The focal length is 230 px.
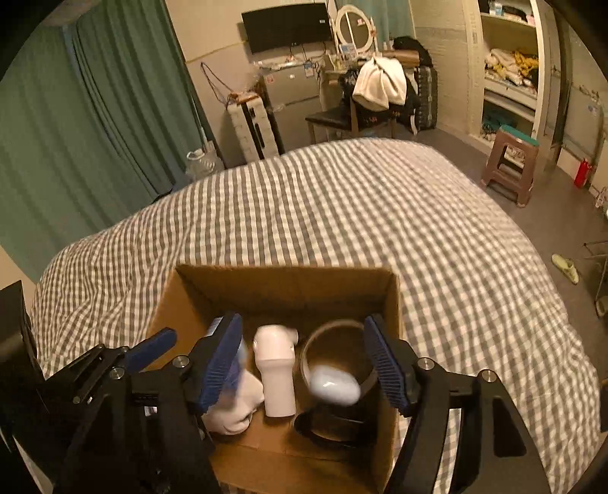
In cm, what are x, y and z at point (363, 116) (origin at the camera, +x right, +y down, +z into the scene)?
(33.1, -71.4, 104.6)

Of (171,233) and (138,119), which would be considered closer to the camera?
(171,233)

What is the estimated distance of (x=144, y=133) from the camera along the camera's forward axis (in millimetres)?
1510

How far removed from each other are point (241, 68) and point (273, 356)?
2.071m

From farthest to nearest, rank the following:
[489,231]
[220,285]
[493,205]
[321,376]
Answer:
[493,205]
[489,231]
[220,285]
[321,376]

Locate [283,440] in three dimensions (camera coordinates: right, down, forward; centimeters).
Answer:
(-1.9, 20.6, 19.2)

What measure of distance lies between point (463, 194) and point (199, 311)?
484 millimetres

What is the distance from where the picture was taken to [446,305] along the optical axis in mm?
241

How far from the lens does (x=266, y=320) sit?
262mm

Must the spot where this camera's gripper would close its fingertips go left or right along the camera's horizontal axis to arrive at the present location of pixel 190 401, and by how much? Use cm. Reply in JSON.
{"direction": "left", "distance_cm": 3.5}

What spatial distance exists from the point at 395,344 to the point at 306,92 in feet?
6.138

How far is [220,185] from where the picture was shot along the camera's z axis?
17.34 inches

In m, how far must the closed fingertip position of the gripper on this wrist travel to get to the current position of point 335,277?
0.071

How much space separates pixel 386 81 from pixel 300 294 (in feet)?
3.599

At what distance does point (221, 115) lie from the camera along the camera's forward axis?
166.7cm

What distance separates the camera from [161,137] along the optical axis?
159.2cm

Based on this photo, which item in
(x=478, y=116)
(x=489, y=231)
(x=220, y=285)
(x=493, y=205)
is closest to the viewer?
(x=220, y=285)

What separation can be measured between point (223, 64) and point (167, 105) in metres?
0.580

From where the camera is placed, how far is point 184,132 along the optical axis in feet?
5.483

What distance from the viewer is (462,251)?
0.918 ft

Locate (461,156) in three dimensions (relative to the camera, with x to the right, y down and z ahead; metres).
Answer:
(1.350, -0.799, 1.493)

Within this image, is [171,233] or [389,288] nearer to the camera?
[389,288]

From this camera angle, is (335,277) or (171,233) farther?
(171,233)

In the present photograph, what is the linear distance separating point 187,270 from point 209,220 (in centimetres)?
19.1

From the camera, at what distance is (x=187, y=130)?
1.671 metres

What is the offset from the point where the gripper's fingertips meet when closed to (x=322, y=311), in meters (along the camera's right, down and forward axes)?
(0.022, 0.028, 0.117)

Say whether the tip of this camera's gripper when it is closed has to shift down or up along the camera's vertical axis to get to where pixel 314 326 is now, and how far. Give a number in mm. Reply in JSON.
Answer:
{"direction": "down", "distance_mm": 47}
